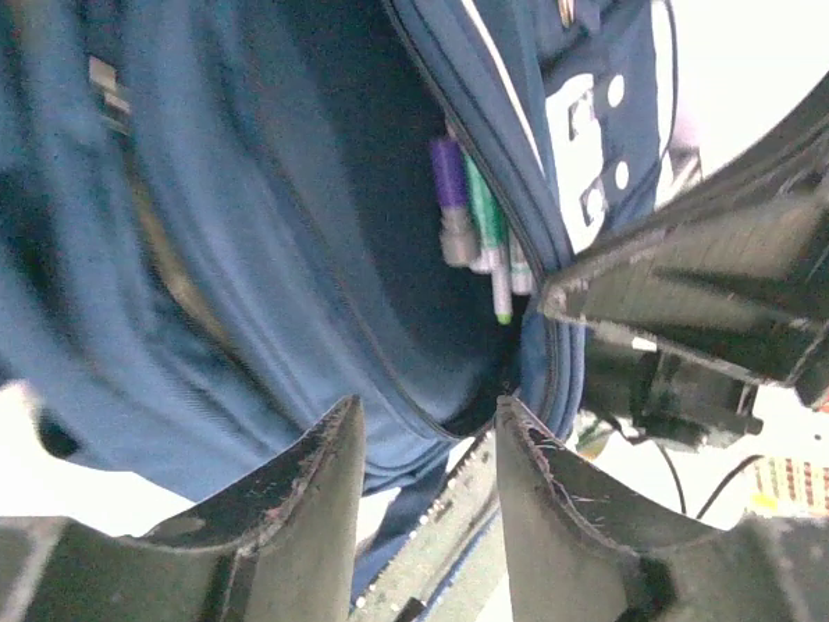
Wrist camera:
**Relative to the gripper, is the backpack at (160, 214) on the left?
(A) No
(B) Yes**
(B)

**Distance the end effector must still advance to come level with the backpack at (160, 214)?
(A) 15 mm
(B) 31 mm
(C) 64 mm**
(C)

